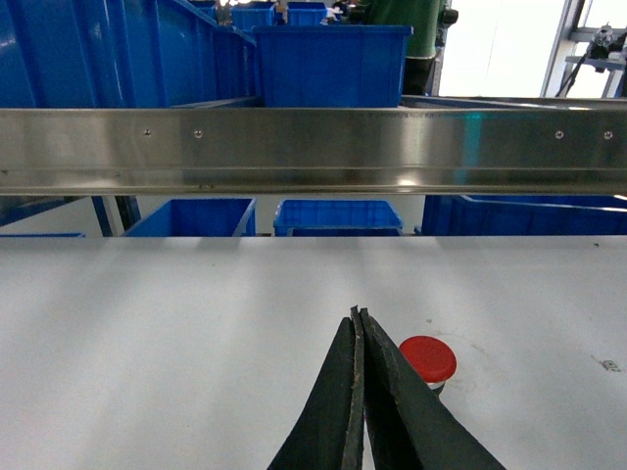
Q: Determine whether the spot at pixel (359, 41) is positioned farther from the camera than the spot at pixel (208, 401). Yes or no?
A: Yes
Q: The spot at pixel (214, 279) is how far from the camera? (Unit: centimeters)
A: 46.3 cm
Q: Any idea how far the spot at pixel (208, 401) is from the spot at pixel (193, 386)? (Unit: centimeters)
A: 2.3 cm
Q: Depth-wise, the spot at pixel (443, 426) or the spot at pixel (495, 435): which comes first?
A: The spot at pixel (443, 426)
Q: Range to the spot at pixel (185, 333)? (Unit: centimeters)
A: 38.7 cm
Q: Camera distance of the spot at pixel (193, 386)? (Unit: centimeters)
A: 33.2 cm
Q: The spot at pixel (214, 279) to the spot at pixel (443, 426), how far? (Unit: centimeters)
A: 42.4 cm
